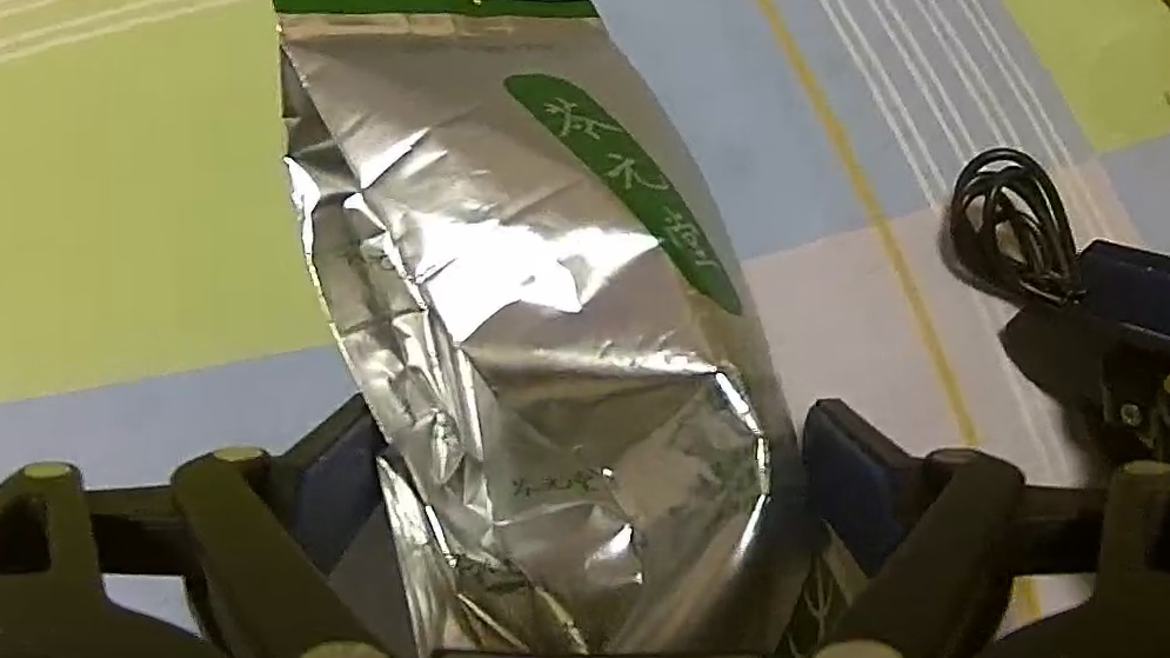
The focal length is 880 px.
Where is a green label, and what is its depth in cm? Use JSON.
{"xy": [566, 108], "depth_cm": 15.5}
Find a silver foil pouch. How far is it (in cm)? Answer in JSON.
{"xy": [514, 241], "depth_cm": 13.6}
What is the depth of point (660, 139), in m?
0.162
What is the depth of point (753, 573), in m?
0.123
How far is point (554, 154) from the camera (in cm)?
14.5
